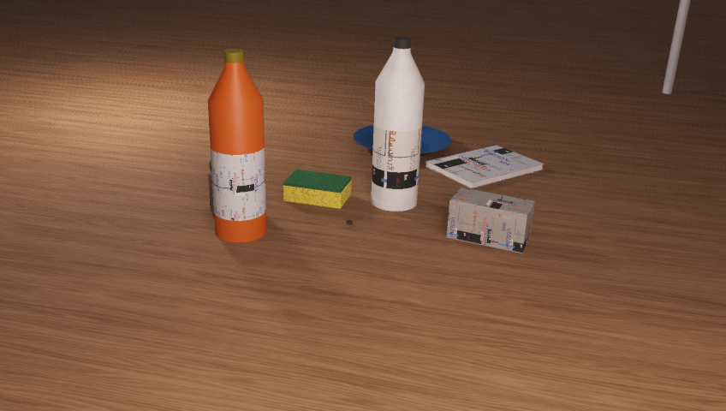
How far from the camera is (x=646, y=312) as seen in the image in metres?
1.067

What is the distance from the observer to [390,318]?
1031 millimetres

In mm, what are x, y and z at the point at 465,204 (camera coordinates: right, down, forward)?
(171, -2, 1234)

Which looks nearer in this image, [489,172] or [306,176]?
[306,176]

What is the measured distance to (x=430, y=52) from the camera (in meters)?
2.680

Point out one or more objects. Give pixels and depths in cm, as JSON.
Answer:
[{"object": "bottle", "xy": [397, 131], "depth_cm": 130.6}, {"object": "box", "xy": [490, 219], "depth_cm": 122.5}]

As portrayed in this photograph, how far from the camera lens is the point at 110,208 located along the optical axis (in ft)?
4.397

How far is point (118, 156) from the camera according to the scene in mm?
1591

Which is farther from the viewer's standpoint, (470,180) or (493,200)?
(470,180)

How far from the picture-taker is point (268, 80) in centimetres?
223.8

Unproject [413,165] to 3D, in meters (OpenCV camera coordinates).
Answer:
(0.091, -0.073, 1.344)

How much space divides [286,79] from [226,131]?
1.134 metres

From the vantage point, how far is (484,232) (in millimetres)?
1238

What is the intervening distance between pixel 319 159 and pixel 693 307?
32.40 inches

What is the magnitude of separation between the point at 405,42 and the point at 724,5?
349.8 cm

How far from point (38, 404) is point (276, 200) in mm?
638

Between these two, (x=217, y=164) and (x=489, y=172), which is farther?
(x=489, y=172)

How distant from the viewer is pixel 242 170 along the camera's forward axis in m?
1.181
